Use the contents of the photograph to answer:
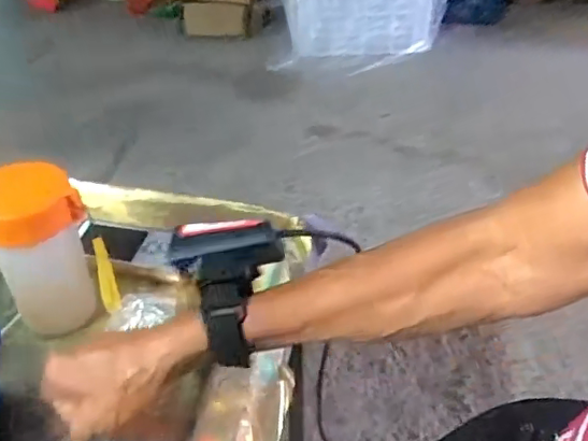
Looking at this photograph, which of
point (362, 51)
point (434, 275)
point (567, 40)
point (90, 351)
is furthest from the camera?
point (567, 40)

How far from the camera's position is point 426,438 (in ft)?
3.301

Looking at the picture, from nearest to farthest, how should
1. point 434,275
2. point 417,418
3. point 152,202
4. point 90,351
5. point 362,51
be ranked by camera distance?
point 434,275
point 90,351
point 152,202
point 417,418
point 362,51

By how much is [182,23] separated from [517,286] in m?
2.228

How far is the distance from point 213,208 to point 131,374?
11.14 inches

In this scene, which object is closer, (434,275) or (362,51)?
(434,275)

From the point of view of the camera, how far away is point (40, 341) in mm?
479

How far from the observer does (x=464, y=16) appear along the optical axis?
2334mm

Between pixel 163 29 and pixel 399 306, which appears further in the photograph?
pixel 163 29

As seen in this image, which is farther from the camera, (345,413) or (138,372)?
(345,413)

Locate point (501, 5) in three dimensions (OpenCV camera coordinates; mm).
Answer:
(804, -832, 2364)

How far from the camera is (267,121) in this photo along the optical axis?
1.914m

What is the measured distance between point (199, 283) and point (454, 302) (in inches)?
5.83

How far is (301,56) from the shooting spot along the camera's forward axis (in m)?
2.106

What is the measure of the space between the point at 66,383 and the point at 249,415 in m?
0.138

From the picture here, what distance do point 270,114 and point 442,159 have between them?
56.3cm

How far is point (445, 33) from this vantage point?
2.293 metres

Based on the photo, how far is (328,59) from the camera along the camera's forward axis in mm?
2125

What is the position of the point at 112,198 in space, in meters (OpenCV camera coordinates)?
(-0.188, -0.023, 0.617)

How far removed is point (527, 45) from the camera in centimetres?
239.5

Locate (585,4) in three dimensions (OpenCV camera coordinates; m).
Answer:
(1.155, -0.856, 2.428)

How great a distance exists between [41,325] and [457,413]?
77.3 cm

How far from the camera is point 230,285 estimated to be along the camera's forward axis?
36.3 cm
